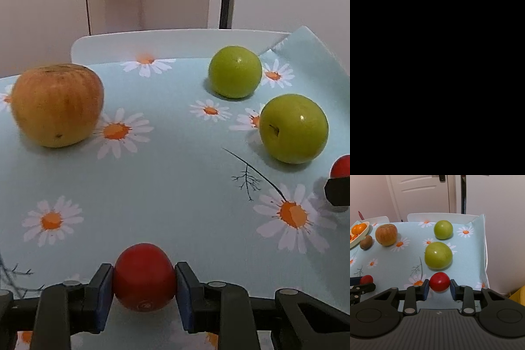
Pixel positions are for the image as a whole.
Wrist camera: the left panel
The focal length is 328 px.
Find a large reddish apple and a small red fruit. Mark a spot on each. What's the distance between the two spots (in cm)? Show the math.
Large reddish apple: at (57, 105), depth ≈ 21.9 cm
Small red fruit: at (144, 277), depth ≈ 13.9 cm
Difference in the image plane ≈ 11.7 cm
Depth difference = 21.9 − 13.9 = 8.0 cm
Total distance = √(difference in the image plane² + depth difference²) = √(11.7² + 8.0²) = 14.2 cm
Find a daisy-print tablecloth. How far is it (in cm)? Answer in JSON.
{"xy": [172, 192], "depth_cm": 22.8}
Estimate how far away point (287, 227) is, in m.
0.205
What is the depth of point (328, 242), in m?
0.196
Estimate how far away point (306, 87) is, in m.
0.318
